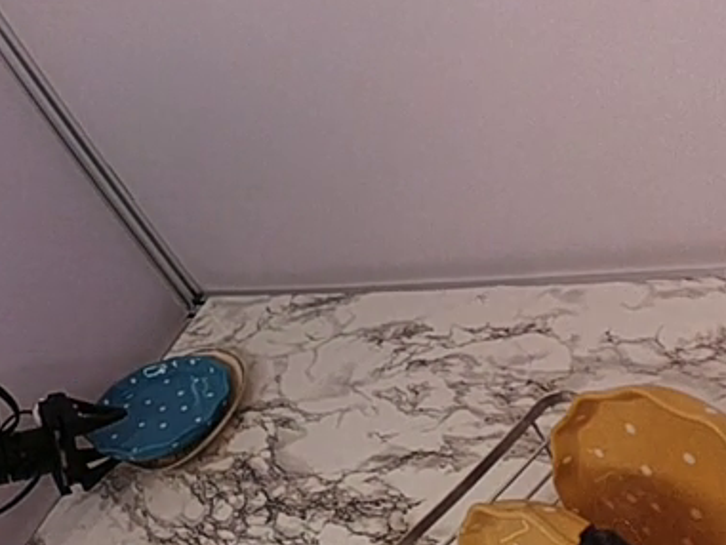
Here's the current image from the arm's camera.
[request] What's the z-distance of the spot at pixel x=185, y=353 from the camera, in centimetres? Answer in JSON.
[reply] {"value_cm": 93.8}
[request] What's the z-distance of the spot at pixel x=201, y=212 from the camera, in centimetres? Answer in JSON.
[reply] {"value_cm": 93.4}
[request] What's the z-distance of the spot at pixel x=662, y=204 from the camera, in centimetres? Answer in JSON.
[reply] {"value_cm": 60.8}
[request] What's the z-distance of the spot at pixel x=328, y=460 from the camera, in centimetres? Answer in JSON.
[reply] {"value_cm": 65.9}
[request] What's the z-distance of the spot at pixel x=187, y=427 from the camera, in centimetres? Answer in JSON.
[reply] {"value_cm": 73.7}
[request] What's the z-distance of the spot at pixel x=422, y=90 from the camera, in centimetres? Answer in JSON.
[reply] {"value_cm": 64.0}
